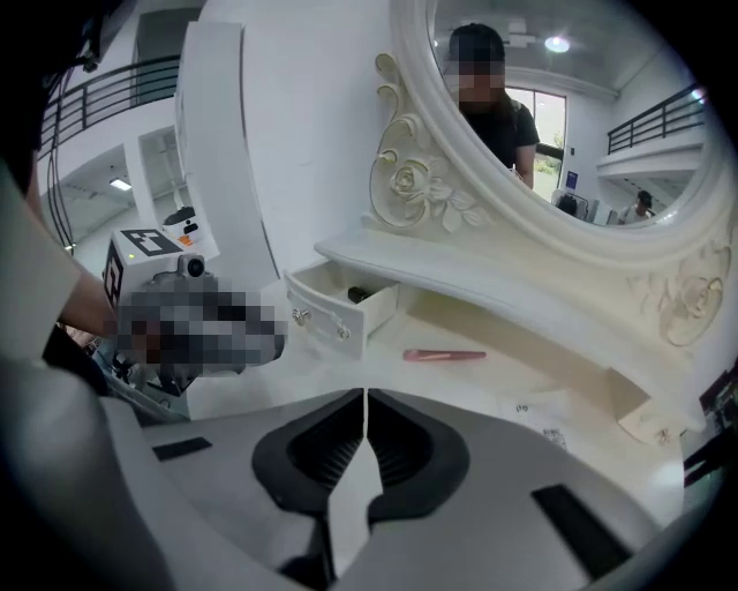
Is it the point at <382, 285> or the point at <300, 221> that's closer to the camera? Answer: the point at <382, 285>
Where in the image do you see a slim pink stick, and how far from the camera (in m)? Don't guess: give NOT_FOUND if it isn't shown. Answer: <444, 356>, 0.21 m
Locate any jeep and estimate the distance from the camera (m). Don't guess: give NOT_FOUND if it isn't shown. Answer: NOT_FOUND
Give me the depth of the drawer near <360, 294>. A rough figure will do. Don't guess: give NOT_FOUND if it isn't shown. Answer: 0.28 m
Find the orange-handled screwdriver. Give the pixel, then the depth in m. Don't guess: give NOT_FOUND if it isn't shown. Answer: NOT_FOUND
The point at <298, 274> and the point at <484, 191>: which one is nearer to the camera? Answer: the point at <484, 191>
